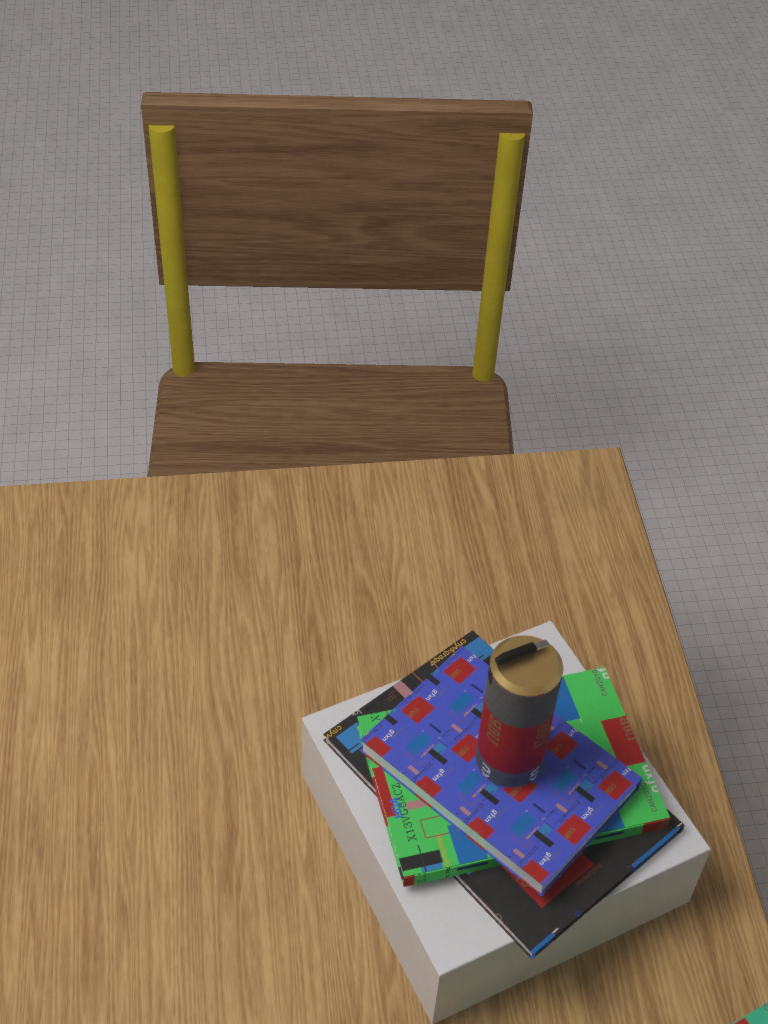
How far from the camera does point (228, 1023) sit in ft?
3.73

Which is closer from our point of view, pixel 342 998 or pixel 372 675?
pixel 342 998

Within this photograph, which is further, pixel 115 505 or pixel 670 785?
pixel 115 505

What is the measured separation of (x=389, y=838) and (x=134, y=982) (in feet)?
0.77

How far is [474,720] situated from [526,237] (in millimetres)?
1764

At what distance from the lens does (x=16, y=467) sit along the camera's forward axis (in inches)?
92.28

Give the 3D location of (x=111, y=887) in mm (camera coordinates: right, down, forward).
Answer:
(-226, 312, 1209)

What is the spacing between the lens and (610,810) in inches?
44.17

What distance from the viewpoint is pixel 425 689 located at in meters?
1.19

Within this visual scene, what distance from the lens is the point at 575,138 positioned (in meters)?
3.00

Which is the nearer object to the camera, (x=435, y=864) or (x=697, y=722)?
(x=435, y=864)

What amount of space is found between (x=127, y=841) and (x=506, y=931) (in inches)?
13.48

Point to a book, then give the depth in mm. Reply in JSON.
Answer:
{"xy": [485, 809], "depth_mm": 1118}

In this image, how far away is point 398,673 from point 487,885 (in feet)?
0.95

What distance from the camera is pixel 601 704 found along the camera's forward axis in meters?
1.21

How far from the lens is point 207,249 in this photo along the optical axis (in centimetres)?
170.0

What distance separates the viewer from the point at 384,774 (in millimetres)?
1155

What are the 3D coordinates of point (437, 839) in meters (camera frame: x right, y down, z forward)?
(0.041, 0.252, 1.119)
